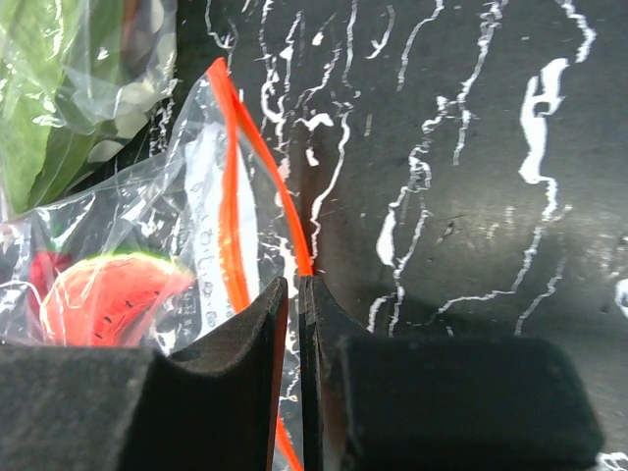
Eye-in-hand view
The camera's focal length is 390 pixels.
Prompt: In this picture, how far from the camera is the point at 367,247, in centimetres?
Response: 19.7

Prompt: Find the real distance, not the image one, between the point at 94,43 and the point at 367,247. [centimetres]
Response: 20.3

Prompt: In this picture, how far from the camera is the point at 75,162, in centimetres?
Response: 27.1

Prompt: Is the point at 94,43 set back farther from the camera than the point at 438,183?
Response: yes

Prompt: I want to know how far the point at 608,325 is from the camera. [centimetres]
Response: 14.7

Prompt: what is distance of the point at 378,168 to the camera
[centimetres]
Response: 19.6

